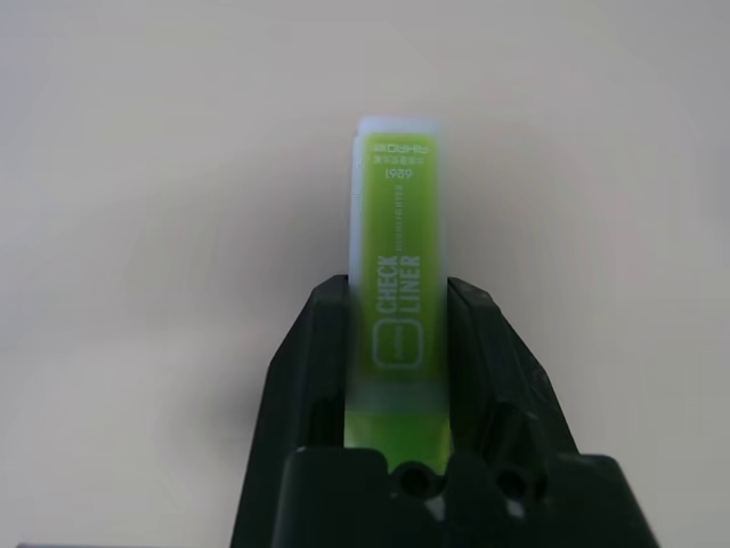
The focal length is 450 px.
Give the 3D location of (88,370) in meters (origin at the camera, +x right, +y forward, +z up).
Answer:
(-0.073, 0.118, -0.024)

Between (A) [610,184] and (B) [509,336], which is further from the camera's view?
(A) [610,184]

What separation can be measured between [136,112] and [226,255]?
5.5 centimetres

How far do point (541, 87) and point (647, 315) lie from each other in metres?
0.07

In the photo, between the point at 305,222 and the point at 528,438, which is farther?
the point at 305,222

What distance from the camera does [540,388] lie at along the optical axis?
0.08 m

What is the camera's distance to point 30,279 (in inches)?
4.92

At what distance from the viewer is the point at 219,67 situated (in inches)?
5.42

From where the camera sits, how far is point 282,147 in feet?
0.43

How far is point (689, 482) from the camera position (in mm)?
106

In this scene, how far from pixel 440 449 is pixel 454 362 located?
19 mm

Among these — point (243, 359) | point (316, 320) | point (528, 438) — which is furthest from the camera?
point (243, 359)

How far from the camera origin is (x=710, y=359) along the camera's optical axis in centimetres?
11.1

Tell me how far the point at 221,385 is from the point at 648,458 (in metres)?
0.11

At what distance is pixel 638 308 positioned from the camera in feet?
0.38

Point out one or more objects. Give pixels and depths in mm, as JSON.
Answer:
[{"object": "short lime-green highlighter", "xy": [396, 308], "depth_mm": 101}]

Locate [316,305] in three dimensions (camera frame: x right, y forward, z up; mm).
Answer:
(-10, 94, -6)

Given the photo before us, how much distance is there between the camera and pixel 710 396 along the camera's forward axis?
11.0 centimetres
